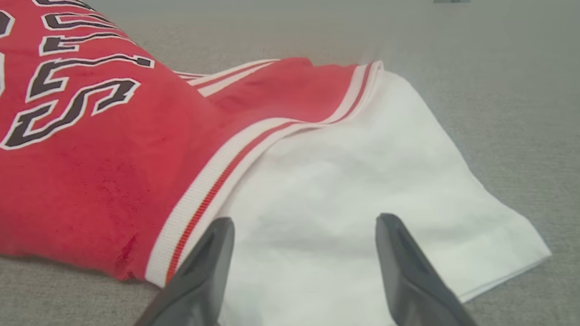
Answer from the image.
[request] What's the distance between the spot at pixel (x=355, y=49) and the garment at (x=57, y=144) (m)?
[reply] 0.212
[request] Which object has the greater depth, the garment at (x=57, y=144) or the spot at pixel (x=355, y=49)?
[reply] spot at pixel (x=355, y=49)
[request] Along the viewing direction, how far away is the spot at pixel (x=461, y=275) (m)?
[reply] 0.132
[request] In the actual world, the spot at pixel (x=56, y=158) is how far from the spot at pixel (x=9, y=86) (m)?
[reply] 0.060
